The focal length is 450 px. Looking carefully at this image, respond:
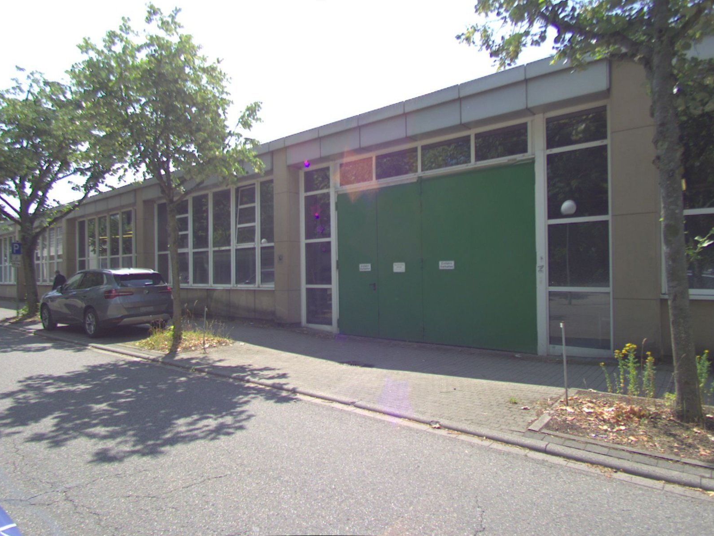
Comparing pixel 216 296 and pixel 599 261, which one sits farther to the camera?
pixel 216 296

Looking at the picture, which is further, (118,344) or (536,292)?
(118,344)

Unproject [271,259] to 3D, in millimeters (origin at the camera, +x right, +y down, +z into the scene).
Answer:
(-2517, -254, 13021)

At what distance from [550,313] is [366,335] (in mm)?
4032

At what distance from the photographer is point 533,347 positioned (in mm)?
8248

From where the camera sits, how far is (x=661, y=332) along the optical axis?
6731mm

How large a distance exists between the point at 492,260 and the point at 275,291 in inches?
233

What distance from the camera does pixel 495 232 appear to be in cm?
863

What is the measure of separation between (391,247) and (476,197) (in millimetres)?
2160

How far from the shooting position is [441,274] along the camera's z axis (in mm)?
9294

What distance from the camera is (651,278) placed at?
22.3ft

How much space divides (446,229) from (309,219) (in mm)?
4297

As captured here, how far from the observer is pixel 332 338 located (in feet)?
34.6

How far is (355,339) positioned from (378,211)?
115 inches

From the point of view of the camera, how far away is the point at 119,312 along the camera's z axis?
10032 mm

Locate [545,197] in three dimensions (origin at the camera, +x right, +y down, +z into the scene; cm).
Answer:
(329, -120, 808)

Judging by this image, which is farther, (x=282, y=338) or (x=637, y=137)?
(x=282, y=338)

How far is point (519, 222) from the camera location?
8365 mm

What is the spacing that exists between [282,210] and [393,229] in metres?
3.11

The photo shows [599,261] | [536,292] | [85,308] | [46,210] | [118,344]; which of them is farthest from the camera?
[46,210]

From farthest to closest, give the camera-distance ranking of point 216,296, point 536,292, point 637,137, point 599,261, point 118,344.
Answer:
point 216,296
point 118,344
point 536,292
point 599,261
point 637,137

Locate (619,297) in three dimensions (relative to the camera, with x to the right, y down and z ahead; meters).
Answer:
(4.00, 0.44, 7.14)

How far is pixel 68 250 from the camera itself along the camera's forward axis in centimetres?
2055
